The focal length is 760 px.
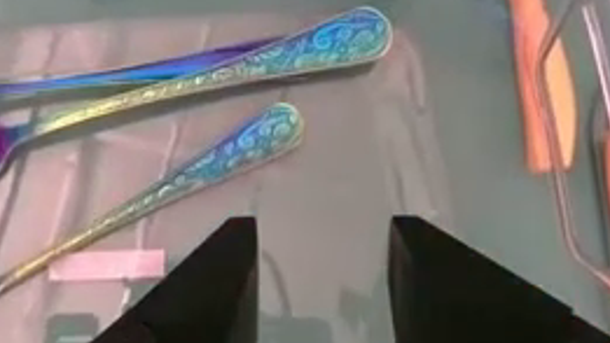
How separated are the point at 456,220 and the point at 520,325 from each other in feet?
0.689

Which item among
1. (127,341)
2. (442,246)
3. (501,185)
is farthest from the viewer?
(501,185)

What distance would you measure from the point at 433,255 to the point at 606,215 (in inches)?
8.63

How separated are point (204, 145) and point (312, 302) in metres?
0.066

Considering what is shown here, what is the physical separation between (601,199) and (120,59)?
186 millimetres

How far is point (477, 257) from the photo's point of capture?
0.307ft

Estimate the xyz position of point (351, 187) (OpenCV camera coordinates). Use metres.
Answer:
(0.016, 0.005, 0.277)

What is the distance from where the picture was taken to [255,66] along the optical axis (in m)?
0.276

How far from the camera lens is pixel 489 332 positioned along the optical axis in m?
0.073

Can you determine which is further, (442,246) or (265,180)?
(265,180)

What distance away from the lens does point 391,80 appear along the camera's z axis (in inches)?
11.27

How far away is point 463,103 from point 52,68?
0.153 meters

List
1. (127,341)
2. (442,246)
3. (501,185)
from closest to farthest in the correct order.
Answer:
(127,341), (442,246), (501,185)

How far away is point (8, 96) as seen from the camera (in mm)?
259

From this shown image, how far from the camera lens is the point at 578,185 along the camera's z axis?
290 mm

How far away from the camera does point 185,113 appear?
270 mm

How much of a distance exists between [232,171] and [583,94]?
13.8cm

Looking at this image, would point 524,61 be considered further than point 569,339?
Yes

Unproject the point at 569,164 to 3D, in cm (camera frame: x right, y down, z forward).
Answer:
(9.7, -0.3, 28.8)

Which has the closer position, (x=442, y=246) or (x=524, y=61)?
(x=442, y=246)

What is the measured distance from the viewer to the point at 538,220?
287 mm

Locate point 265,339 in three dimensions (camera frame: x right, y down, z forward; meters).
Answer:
(-0.014, 0.057, 0.263)

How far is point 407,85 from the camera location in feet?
0.941
